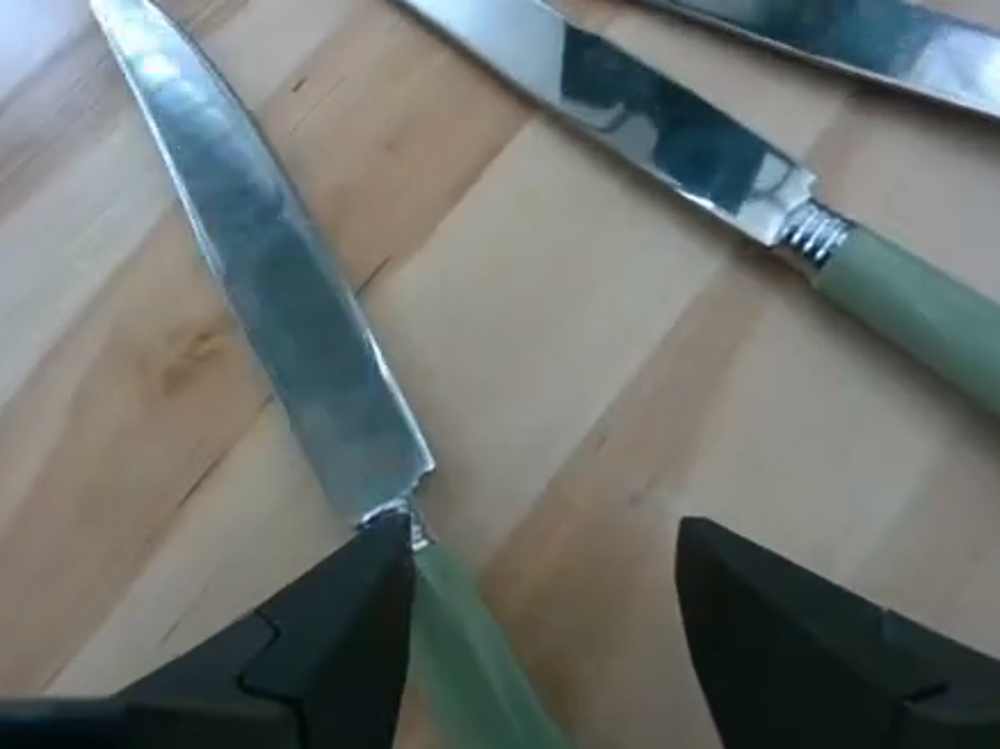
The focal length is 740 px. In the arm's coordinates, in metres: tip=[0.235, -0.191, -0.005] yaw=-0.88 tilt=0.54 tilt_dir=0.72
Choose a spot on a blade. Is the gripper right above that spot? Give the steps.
Blade: pixel (279, 300)
Going straight down, the gripper lands at: (544, 548)
Offset right in the picture: about -0.044 m
Offset up in the picture: about 0.043 m
Picture right, in the arm's axes = (cos(yaw), sin(yaw)) = (cos(-0.88), sin(-0.88)) = (0.637, -0.771)
Picture up, in the arm's axes = (-sin(yaw), cos(yaw)) = (0.771, 0.637)
Move = offset right * picture right + offset up * picture up = -0.044 * (0.637, -0.771) + 0.043 * (0.771, 0.637) = (0.005, 0.061) m
Target = tip + move = (0.235, -0.191) + (0.005, 0.061) = (0.240, -0.130) m
Distance to move = sqrt(0.005^2 + 0.061^2) = 0.061 m
Lined up (within 0.02 m)? 0.061 >= 0.02, so no
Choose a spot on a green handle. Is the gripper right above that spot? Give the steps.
Green handle: pixel (478, 672)
Going straight down, the gripper lands at: (544, 548)
Offset right in the picture: about -0.010 m
Offset up in the picture: about -0.017 m
Picture right, in the arm's axes = (cos(yaw), sin(yaw)) = (cos(-0.88), sin(-0.88)) = (0.637, -0.771)
Picture up, in the arm's axes = (-sin(yaw), cos(yaw)) = (0.771, 0.637)
Move = offset right * picture right + offset up * picture up = -0.010 * (0.637, -0.771) + (-0.017) * (0.771, 0.637) = (-0.019, -0.003) m
Target = tip + move = (0.235, -0.191) + (-0.019, -0.003) = (0.216, -0.194) m
Distance to move = sqrt((-0.019)^2 + (-0.003)^2) = 0.019 m
Lined up (within 0.02 m)? 0.019 < 0.02, so yes
